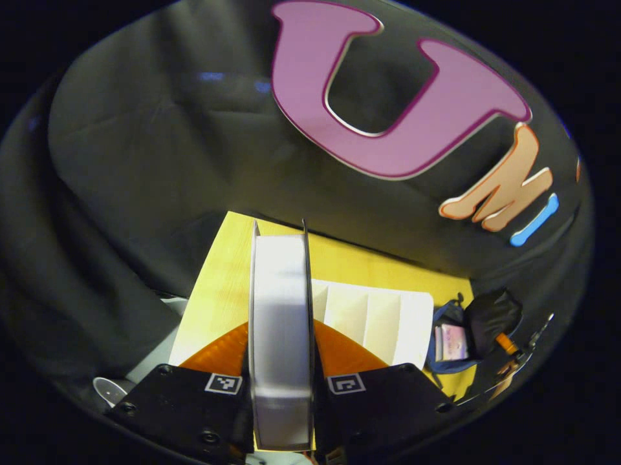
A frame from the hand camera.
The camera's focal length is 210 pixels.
**What's the additional depth of the white bookshelf at (376, 316) compared with the thick book at (281, 323)? In m, please.**
0.31 m

**Range to the yellow table at (223, 285)? In m, please.**
0.42 m

**Is the spot at pixel (264, 183) more distant from the camera than 0.2 m?**
Yes

**how much further is the spot at pixel (186, 228) than the spot at pixel (334, 139) from the cam
In m, please.**
0.17 m

